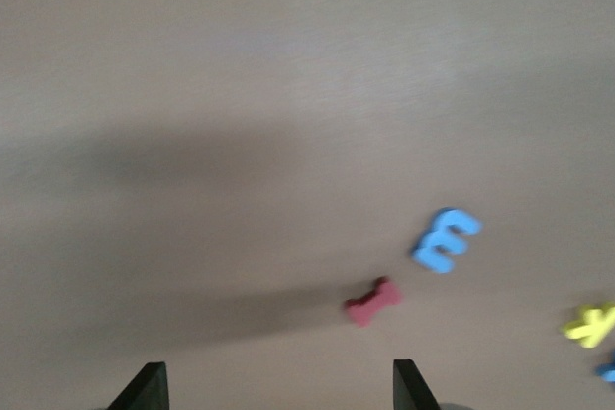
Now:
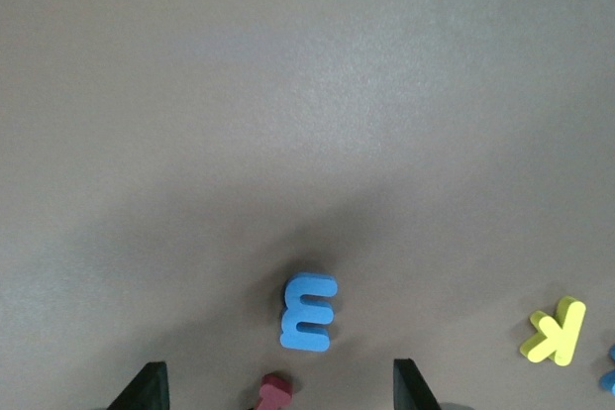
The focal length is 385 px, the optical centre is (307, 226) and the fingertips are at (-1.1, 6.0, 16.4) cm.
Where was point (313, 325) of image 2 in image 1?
[445, 251]
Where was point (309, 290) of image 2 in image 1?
[457, 223]
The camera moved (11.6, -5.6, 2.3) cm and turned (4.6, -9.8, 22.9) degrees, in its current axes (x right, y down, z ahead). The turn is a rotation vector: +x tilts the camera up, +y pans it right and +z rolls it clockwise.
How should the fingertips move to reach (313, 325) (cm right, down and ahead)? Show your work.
In image 1: (445, 251)
Lens distortion: small
With the camera's turn undone = (445, 251) rotated by (-4.6, 9.8, -22.9) degrees = (529, 210)
Disparity in x = 529 − 313 = 216 px
Pixels from centre = 529 − 307 = 222 px
Depth = (focal length × move right − pixels from centre × move ahead) ÷ disparity = (385 × 11.6 − 222 × 2.3) ÷ 216 = (4466 − 510.6) ÷ 216 = 3955.4 ÷ 216 = 18.3 cm
Right of the camera = (x − centre x) × depth ÷ focal length = (313 − 307) × 18.3 ÷ 385 = 0.3 cm
Down from the camera = (y − centre y) × depth ÷ focal length = (325 − 226) × 18.3 ÷ 385 = 4.7 cm
Offset = (right, down, depth) − fingertips = (0.3, 4.7, 18.3) − (-1.1, 6.0, 16.4) = (1.4, -1.3, 1.9) cm
Is that point where the fingertips would close? no
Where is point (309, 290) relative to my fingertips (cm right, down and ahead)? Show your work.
In image 1: (457, 223)
Lens distortion: small
With the camera's turn undone = (457, 223) rotated by (-4.6, 9.8, -22.9) degrees = (528, 178)
Disparity in x = 528 − 309 = 219 px
Pixels from centre = 528 − 307 = 221 px
Depth = (focal length × move right − pixels from centre × move ahead) ÷ disparity = (385 × 11.6 − 221 × 2.3) ÷ 219 = (4466 − 508.3) ÷ 219 = 3957.7 ÷ 219 = 18.1 cm
Right of the camera = (x − centre x) × depth ÷ focal length = (309 − 307) × 18.1 ÷ 385 = 0.1 cm
Down from the camera = (y − centre y) × depth ÷ focal length = (290 − 226) × 18.1 ÷ 385 = 3.0 cm
Offset = (right, down, depth) − fingertips = (0.1, 3.0, 18.1) − (-1.1, 6.0, 16.4) = (1.2, -3.0, 1.7) cm
Is that point where the fingertips would close? no
